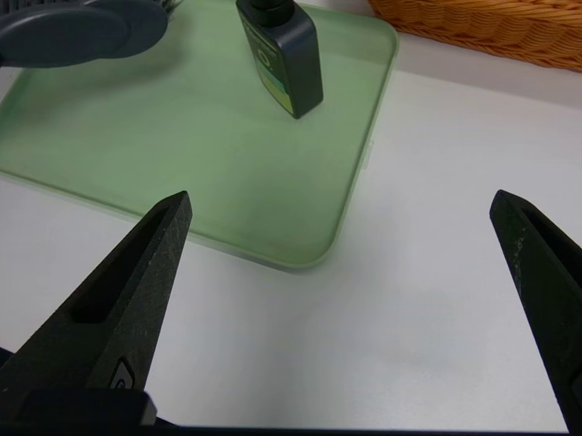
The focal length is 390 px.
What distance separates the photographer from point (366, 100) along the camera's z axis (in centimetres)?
37.8

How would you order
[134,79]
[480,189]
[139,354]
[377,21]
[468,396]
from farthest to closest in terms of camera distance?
1. [134,79]
2. [377,21]
3. [480,189]
4. [468,396]
5. [139,354]

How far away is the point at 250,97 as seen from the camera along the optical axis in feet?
1.300

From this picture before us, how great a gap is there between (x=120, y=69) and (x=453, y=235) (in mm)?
380

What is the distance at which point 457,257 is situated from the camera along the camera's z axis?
1.050 ft

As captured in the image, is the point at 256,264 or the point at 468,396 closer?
the point at 468,396

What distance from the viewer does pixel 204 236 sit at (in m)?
0.354

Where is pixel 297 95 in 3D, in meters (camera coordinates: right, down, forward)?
(0.006, -0.107, 0.347)

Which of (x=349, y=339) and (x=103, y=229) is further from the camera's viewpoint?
(x=103, y=229)

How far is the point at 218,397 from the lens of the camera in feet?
1.018

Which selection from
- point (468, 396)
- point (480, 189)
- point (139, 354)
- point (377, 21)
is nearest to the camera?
point (139, 354)

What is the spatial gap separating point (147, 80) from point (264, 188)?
0.182 meters

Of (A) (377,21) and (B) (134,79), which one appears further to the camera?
(B) (134,79)

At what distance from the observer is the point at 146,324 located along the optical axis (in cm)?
8.8

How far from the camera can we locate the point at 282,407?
302 millimetres

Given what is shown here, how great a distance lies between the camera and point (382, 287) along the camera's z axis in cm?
32.1

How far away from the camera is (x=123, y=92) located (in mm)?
419

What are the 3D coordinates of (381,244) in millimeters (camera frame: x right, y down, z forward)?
(77, 22, 332)

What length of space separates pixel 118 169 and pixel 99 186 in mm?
24

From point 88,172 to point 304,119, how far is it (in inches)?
8.61

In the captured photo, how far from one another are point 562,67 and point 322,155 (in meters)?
0.243

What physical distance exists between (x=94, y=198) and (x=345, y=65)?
278 mm

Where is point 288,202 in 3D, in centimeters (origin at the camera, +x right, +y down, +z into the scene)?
(-0.2, -1.4, 35.4)
